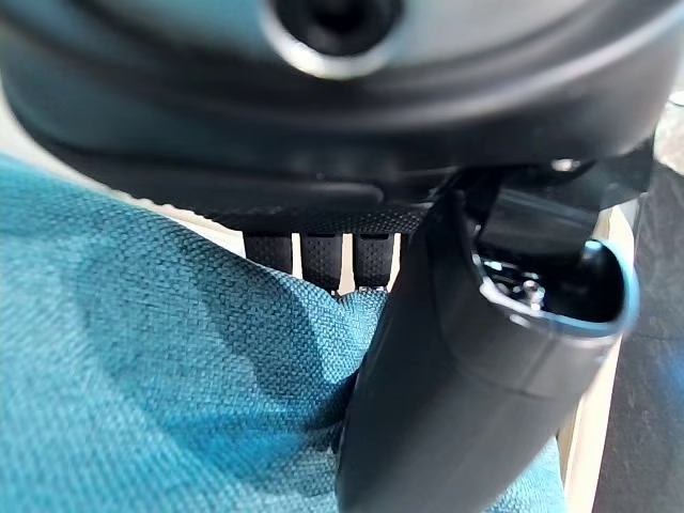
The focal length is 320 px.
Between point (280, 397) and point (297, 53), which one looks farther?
point (280, 397)

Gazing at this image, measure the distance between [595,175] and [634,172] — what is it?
0.034 feet

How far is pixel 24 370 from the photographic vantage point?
81mm

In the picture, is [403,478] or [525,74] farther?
[403,478]

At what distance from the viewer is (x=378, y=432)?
0.092 meters

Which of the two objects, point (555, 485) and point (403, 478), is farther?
point (555, 485)

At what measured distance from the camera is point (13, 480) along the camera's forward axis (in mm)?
72

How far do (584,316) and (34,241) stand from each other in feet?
0.528

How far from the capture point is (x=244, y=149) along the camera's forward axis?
6.2 centimetres

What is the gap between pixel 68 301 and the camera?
0.318ft

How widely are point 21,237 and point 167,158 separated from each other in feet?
0.249

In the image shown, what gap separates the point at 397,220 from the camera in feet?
0.327

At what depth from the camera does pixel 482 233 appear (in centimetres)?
7.5

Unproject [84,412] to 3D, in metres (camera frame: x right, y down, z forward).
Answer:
(-0.071, 0.037, 0.084)

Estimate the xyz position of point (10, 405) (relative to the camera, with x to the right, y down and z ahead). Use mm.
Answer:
(-85, 33, 77)

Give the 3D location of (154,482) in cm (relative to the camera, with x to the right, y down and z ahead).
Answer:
(-5.2, 5.5, 8.3)

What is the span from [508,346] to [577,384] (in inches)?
0.80

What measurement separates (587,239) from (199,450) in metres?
0.113

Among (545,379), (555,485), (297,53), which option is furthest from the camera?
(555,485)

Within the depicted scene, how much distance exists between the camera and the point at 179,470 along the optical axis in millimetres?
86

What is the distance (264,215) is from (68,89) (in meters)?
0.049

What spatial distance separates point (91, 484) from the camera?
7.7 centimetres

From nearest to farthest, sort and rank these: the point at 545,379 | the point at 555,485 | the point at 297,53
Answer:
1. the point at 297,53
2. the point at 545,379
3. the point at 555,485
